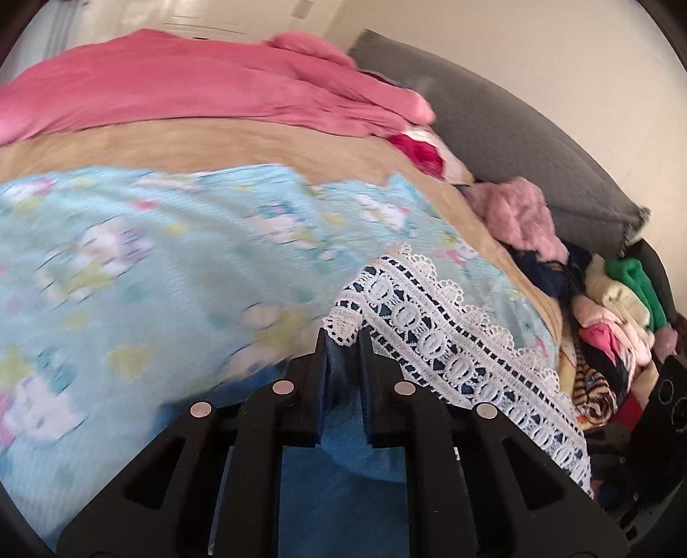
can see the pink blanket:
Yes.
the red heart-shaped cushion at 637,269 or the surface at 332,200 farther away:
Not in this picture.
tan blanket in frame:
Yes.
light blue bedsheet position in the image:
148,279
